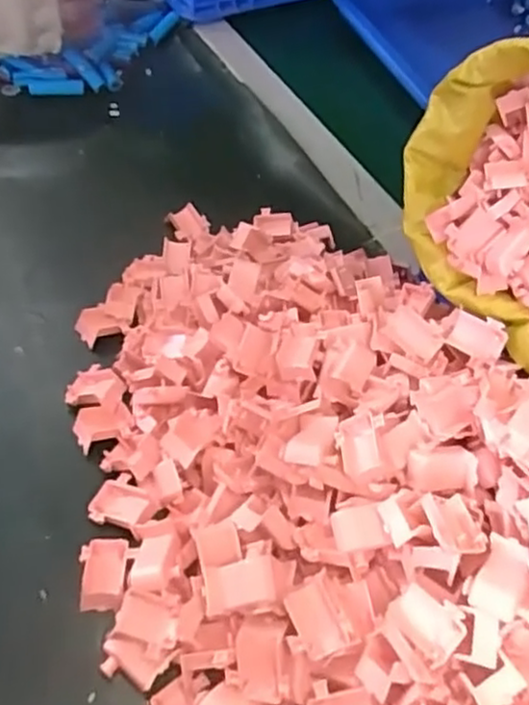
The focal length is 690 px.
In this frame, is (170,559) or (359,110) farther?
(359,110)

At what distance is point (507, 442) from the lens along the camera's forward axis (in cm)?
33.0

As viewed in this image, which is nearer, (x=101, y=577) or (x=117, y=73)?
(x=101, y=577)

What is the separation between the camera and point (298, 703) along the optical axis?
0.347 metres

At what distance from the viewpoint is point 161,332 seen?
1.442ft

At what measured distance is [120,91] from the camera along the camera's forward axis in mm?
647

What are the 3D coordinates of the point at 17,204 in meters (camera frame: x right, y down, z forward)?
(-0.194, -0.118, 0.538)

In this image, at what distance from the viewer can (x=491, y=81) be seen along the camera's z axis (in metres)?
0.370

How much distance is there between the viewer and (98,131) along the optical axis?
0.617 meters

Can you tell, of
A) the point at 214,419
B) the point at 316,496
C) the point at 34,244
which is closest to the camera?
the point at 316,496

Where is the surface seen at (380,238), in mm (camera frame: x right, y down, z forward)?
(97, -98, 571)

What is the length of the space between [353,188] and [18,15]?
0.325m

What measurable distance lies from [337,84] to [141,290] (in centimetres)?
36.1

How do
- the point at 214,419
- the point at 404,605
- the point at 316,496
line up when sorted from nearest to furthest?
1. the point at 404,605
2. the point at 316,496
3. the point at 214,419

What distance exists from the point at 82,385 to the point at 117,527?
0.316 feet

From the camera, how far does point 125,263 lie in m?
0.513

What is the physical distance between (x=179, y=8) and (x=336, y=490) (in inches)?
23.23

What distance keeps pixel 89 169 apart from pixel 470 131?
1.080ft

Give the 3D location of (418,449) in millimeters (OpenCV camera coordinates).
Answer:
(77, 46, 354)

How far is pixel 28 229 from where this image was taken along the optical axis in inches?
20.78

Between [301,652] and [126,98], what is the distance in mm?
510

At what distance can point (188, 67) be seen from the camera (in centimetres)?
68.1

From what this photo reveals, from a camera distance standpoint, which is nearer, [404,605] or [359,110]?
[404,605]
